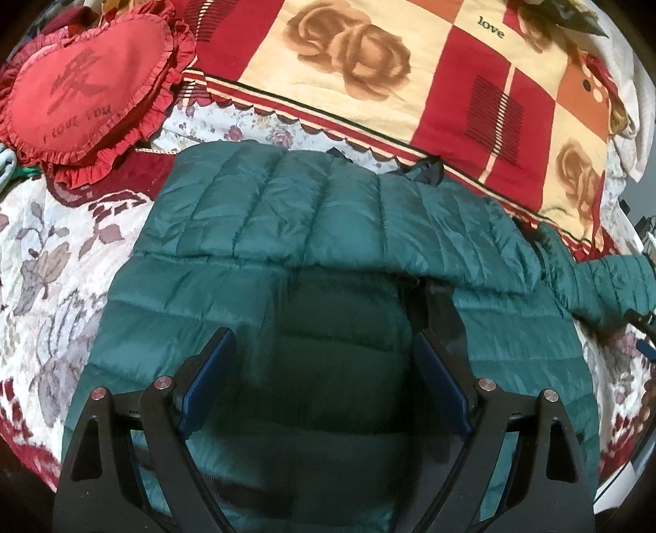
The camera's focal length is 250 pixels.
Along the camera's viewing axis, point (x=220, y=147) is 8.8 inches out.
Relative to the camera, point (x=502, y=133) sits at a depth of 11.7 inches.
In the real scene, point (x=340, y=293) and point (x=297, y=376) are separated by 2.3 inches, point to point.
